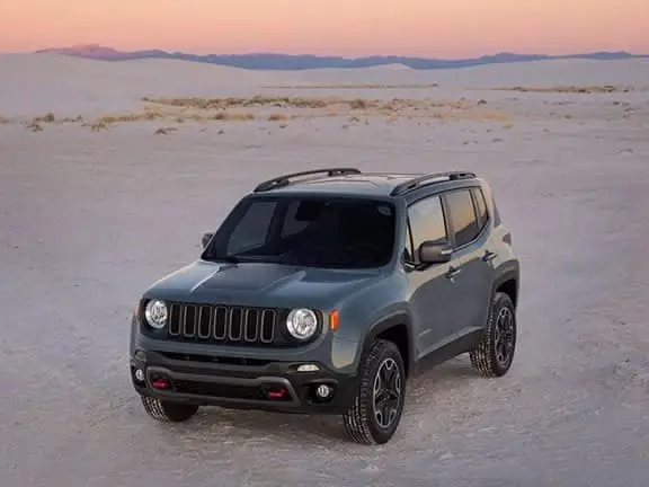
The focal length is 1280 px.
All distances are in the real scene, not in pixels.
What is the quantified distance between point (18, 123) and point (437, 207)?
47.0m

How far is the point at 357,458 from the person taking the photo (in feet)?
25.6

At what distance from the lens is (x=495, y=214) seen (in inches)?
400

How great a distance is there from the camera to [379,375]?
26.0 ft

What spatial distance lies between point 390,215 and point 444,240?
542mm

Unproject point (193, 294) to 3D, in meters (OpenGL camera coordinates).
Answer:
(-0.81, -0.32, -7.84)

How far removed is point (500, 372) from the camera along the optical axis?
1008 cm

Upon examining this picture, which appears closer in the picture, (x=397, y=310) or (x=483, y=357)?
(x=397, y=310)

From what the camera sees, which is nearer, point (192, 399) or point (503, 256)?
point (192, 399)

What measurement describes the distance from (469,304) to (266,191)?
1.71 metres

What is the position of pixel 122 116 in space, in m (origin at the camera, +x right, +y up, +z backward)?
(-9.24, 5.79, -58.25)

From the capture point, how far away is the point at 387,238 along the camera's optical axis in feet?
28.0

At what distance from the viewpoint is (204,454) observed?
7918mm

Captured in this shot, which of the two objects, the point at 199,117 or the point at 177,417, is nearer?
the point at 177,417

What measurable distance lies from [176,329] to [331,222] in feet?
4.83

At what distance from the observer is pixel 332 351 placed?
24.8 feet

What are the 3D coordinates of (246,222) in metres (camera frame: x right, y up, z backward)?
(-0.98, 0.26, -16.02)

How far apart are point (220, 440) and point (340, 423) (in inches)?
34.0

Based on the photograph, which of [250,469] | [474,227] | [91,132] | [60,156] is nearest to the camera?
[250,469]

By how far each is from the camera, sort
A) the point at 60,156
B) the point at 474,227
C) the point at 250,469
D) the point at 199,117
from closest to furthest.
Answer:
the point at 250,469, the point at 474,227, the point at 60,156, the point at 199,117

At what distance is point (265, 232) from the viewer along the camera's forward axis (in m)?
9.12

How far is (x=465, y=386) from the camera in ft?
32.2

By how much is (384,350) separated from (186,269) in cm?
147
